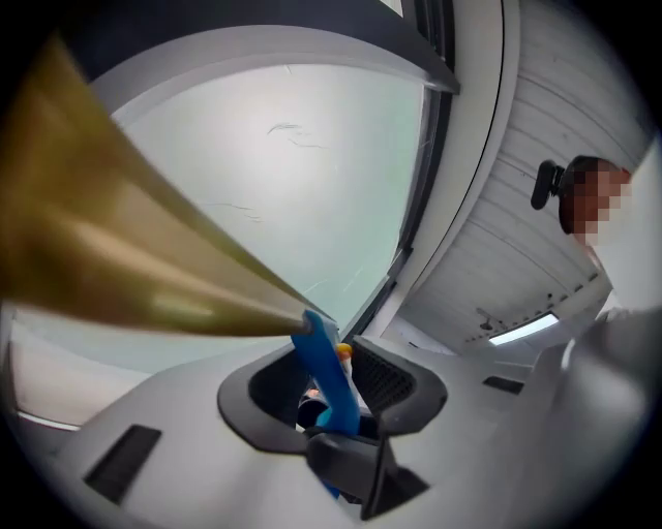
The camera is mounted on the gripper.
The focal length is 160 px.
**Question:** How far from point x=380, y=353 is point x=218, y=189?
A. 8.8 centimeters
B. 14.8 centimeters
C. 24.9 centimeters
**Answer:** C

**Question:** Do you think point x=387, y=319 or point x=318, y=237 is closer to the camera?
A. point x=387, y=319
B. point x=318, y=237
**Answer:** B

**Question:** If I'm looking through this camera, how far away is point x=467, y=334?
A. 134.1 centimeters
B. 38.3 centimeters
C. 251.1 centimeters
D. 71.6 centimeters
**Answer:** C

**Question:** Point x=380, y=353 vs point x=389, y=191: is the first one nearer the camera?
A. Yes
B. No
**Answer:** A

